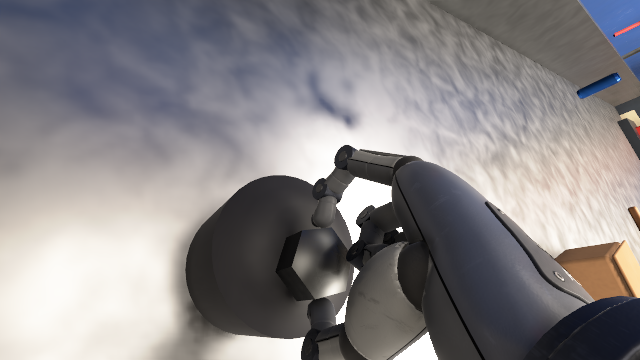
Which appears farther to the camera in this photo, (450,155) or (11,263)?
(450,155)

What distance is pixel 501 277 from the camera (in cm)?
7.2

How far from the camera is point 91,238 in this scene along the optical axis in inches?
7.80

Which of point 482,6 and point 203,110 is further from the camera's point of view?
point 482,6

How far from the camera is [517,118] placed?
2.798 feet

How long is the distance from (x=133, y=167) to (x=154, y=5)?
0.585 ft

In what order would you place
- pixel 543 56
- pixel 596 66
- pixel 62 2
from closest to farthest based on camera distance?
1. pixel 62 2
2. pixel 543 56
3. pixel 596 66

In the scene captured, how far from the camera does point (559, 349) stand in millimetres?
53

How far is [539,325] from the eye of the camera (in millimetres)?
63

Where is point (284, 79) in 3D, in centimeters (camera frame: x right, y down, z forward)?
(-4.4, -12.4, 36.1)

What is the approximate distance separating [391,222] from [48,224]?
21.6cm

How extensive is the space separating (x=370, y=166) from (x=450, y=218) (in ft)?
0.22

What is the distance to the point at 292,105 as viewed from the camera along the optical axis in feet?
1.16

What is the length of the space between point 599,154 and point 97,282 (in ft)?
6.25

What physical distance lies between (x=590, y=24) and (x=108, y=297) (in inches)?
65.38

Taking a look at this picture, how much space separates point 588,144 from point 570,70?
1.562ft

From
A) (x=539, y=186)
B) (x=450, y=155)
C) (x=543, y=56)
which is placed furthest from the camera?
(x=543, y=56)

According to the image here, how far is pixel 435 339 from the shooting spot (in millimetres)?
78

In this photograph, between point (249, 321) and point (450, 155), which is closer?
point (249, 321)

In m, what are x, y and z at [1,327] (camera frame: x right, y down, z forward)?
(-0.176, 0.081, 0.162)

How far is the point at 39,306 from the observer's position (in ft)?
0.57

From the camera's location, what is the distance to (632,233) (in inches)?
45.91

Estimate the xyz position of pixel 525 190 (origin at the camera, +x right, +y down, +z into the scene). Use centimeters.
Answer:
(47.7, 2.4, 68.1)
